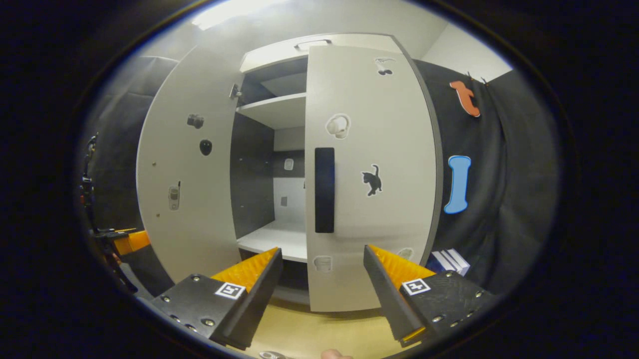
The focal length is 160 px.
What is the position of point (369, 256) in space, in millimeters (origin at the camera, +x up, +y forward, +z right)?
(-79, 133, 47)

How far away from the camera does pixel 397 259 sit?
11.1 cm

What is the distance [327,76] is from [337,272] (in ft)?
1.676

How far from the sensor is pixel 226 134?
356 mm

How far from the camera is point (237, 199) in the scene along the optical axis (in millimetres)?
438

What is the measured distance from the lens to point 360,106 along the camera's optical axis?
0.281 meters

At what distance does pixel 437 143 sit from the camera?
253 millimetres

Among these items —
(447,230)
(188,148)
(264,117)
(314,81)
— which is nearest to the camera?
(188,148)

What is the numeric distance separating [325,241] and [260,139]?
1.531 feet

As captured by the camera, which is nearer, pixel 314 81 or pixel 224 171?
pixel 314 81

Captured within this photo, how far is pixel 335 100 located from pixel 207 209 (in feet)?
1.298

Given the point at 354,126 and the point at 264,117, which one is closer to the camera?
the point at 354,126

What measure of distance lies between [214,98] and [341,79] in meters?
0.310

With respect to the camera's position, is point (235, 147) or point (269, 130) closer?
point (235, 147)

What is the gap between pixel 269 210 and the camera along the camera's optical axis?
25.16 inches

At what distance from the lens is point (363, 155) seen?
28.7cm

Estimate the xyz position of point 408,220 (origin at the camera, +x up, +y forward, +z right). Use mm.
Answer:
(-83, 277, 178)

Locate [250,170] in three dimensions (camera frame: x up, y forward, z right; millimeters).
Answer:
(49, 509, -235)

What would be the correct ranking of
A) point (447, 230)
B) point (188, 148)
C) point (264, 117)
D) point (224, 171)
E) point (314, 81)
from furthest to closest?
point (447, 230)
point (264, 117)
point (224, 171)
point (314, 81)
point (188, 148)

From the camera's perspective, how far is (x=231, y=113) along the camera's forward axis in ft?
1.170

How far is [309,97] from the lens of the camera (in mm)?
299

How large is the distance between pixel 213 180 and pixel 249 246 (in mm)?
229

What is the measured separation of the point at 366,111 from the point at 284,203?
0.528m
